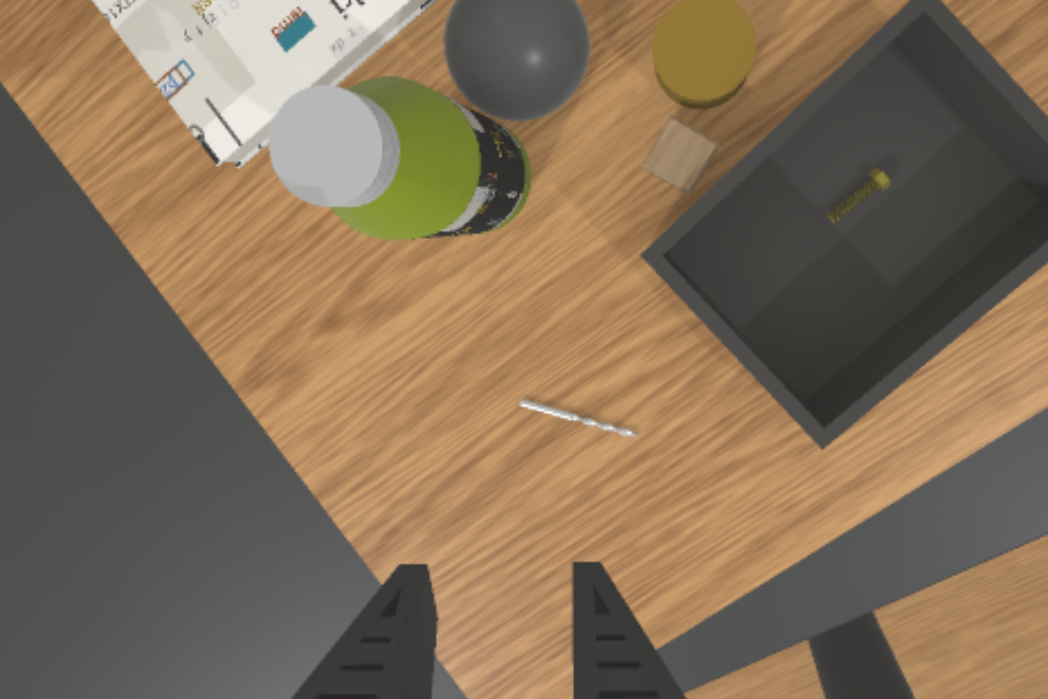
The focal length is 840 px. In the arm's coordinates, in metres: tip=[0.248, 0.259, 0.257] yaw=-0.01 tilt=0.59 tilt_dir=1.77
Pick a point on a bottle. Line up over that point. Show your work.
Bottle: at (399, 160)
Where the gripper would land: (618, 349)
Offset right in the image ~ -0.050 m
Offset up in the image ~ 0.073 m
Image right, in the arm's axes = (cos(yaw), sin(yaw)) = (cos(-0.01), sin(-0.01)) = (1.000, -0.010)
Image up, in the arm's axes = (-sin(yaw), cos(yaw)) = (0.010, 1.000)
Move = offset right * image right + offset up * image up = -0.050 * (1.000, -0.010) + 0.073 * (0.010, 1.000) = (-0.049, 0.073) m
Target = tip + move = (0.248, 0.259) + (-0.049, 0.073) = (0.199, 0.332) m
Distance to move = sqrt((-0.049)**2 + 0.073**2) = 0.088 m
Lined up before the move (within 0.02 m)? 0.088 >= 0.02, so no
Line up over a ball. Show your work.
Ball: at (516, 43)
Where the gripper would land: (618, 349)
Offset right in the image ~ -0.033 m
Offset up in the image ~ 0.119 m
Image right, in the arm's axes = (cos(yaw), sin(yaw)) = (cos(-0.01), sin(-0.01)) = (1.000, -0.010)
Image up, in the arm's axes = (-sin(yaw), cos(yaw)) = (0.010, 1.000)
Move = offset right * image right + offset up * image up = -0.033 * (1.000, -0.010) + 0.119 * (0.010, 1.000) = (-0.032, 0.119) m
Target = tip + move = (0.248, 0.259) + (-0.032, 0.119) = (0.216, 0.378) m
Distance to move = sqrt((-0.032)**2 + 0.119**2) = 0.123 m
Lined up before the move (within 0.02 m)? 0.123 >= 0.02, so no
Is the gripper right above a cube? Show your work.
Cube: at (680, 156)
Where the gripper would land: (618, 349)
Offset right in the image ~ 0.025 m
Offset up in the image ~ 0.081 m
Image right, in the arm's axes = (cos(yaw), sin(yaw)) = (cos(-0.01), sin(-0.01)) = (1.000, -0.010)
Image up, in the arm's axes = (-sin(yaw), cos(yaw)) = (0.010, 1.000)
Move = offset right * image right + offset up * image up = 0.025 * (1.000, -0.010) + 0.081 * (0.010, 1.000) = (0.026, 0.081) m
Target = tip + move = (0.248, 0.259) + (0.026, 0.081) = (0.274, 0.340) m
Distance to move = sqrt(0.026**2 + 0.081**2) = 0.085 m
Lined up (within 0.02 m)? 0.085 >= 0.02, so no
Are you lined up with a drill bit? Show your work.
Drill bit: at (574, 416)
Where the gripper would land: (618, 349)
Offset right in the image ~ -0.020 m
Offset up in the image ~ -0.030 m
Image right, in the arm's axes = (cos(yaw), sin(yaw)) = (cos(-0.01), sin(-0.01)) = (1.000, -0.010)
Image up, in the arm's axes = (-sin(yaw), cos(yaw)) = (0.010, 1.000)
Move = offset right * image right + offset up * image up = -0.020 * (1.000, -0.010) + (-0.030) * (0.010, 1.000) = (-0.020, -0.030) m
Target = tip + move = (0.248, 0.259) + (-0.020, -0.030) = (0.228, 0.229) m
Distance to move = sqrt((-0.020)**2 + (-0.030)**2) = 0.036 m
Lined up (within 0.02 m)? 0.036 >= 0.02, so no
